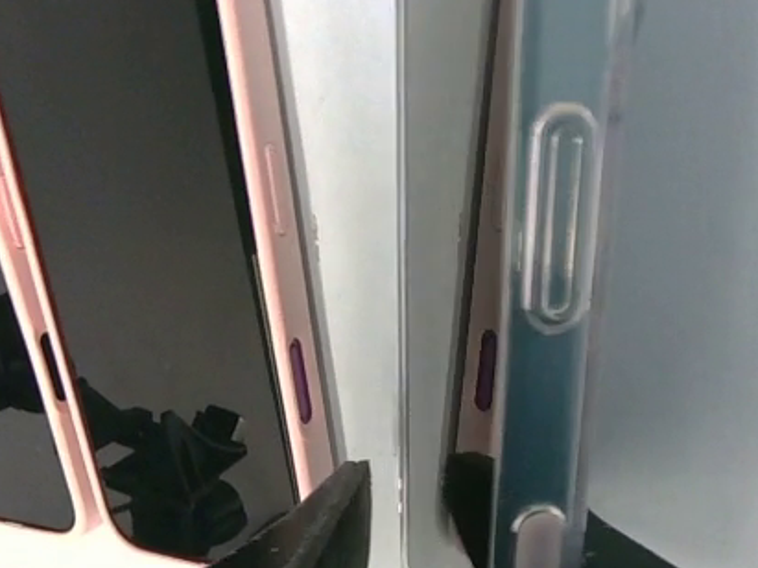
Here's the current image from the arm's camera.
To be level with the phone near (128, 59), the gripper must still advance 72 millimeters.
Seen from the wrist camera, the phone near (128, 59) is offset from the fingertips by 68 millimeters left.
